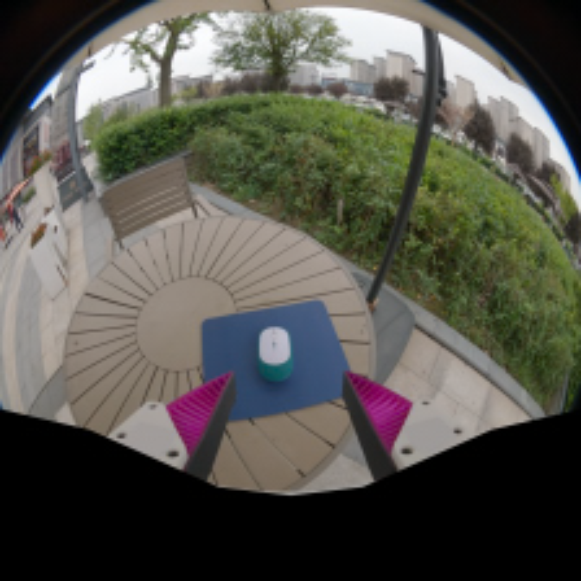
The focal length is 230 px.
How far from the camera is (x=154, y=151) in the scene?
2342mm

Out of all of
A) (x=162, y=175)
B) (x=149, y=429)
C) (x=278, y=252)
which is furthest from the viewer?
(x=162, y=175)

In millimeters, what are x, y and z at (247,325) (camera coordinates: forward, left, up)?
(437, 85, -70)

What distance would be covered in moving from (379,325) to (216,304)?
0.99 metres

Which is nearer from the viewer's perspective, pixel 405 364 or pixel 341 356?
pixel 341 356

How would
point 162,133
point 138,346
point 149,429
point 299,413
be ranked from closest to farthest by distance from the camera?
point 149,429
point 299,413
point 138,346
point 162,133

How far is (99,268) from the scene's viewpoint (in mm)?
1523

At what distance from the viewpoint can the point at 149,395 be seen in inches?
12.78

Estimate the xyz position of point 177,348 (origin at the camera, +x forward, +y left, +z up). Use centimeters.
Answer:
(39.4, 22.1, -11.6)

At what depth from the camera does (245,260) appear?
22.05 inches

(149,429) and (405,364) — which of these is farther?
(405,364)

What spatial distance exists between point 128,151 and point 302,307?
3339mm

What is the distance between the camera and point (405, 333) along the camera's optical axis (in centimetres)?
116.2

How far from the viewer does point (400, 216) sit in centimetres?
74.2

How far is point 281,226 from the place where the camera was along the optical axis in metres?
0.66

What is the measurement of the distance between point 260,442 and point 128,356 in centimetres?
31.8

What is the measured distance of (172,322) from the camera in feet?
1.42

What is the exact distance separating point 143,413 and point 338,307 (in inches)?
17.05

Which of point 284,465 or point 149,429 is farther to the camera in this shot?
point 284,465

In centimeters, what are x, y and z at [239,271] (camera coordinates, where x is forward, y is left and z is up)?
(53.6, 12.2, 4.5)

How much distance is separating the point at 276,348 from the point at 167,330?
0.24 m

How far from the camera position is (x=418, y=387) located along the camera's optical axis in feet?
3.47

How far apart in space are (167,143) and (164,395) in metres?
3.49
